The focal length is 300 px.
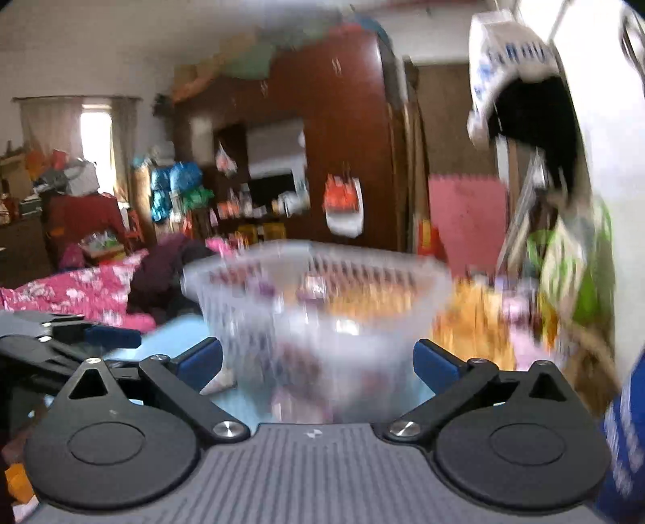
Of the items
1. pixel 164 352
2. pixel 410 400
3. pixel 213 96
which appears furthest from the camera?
pixel 213 96

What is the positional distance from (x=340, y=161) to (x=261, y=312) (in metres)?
2.37

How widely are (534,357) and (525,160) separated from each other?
212.6cm

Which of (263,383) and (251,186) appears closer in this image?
(263,383)

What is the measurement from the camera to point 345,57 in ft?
6.85

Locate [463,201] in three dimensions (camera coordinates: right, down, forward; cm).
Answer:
(125.8, -60.5, 238.3)

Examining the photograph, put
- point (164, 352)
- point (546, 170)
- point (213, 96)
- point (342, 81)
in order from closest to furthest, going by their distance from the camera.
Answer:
point (164, 352) < point (546, 170) < point (342, 81) < point (213, 96)

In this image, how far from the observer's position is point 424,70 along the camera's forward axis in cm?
227.1

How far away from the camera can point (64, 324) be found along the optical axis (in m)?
0.19

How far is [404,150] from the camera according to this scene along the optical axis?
2398 millimetres

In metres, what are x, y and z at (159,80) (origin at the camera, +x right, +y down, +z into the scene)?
(-2.268, -2.673, 3.173)

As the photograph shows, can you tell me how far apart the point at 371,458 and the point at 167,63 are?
15.498 ft

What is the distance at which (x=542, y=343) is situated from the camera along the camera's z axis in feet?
2.68

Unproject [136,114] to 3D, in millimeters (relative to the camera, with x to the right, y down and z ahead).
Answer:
(-2439, -2070, 3062)

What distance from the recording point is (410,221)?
8.200ft

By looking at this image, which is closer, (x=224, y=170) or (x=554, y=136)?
(x=554, y=136)

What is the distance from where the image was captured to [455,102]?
7.335 ft

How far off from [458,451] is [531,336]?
3.342 feet

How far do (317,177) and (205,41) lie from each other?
251.0 centimetres

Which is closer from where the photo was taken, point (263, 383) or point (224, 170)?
point (263, 383)

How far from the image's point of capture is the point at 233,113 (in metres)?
2.76

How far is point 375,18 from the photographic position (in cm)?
225.6

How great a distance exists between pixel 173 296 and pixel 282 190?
2152mm
